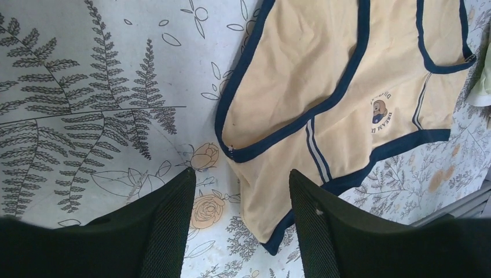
Measure the sideways offset of the navy-trimmed tan briefs seen at (324,75) from the jaws. In cm, please. Roughly is fine. Right by 6 cm.
Approach-axis distance from fingertips to the navy-trimmed tan briefs seen at (324,75), please. In cm, please. Roughly is fine. 7 cm.
